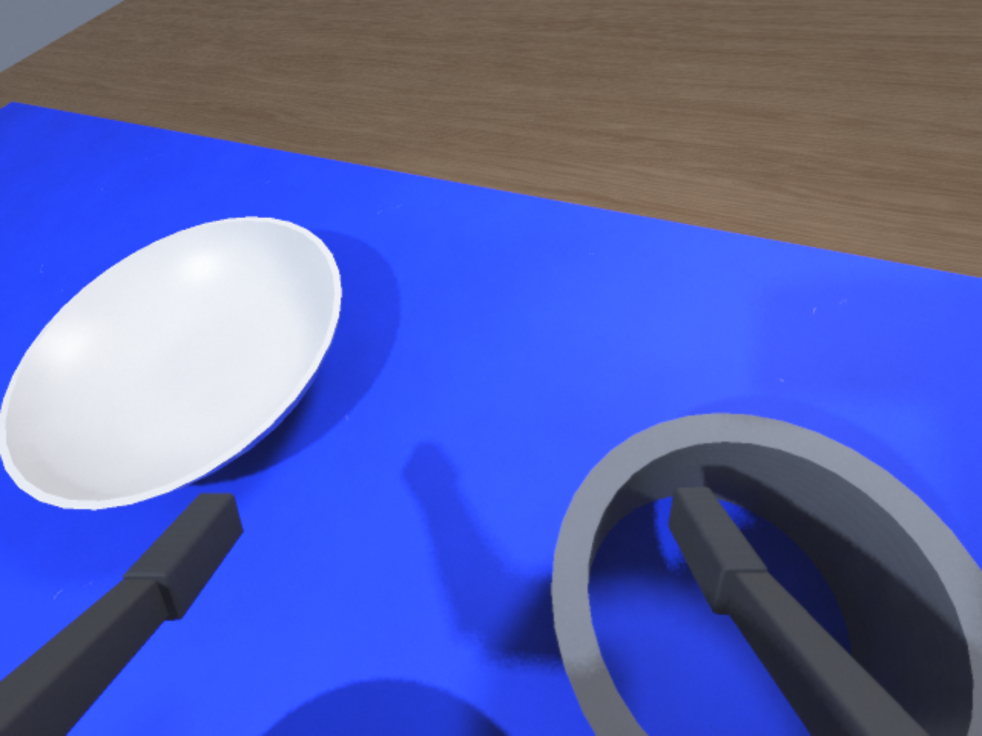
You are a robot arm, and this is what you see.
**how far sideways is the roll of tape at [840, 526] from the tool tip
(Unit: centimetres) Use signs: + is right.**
10.5

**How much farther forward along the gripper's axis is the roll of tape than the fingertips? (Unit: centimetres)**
0.6

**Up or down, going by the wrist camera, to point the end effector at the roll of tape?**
down

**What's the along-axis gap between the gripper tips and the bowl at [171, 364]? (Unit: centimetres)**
12.3

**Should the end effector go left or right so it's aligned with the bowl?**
left

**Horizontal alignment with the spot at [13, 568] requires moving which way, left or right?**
left

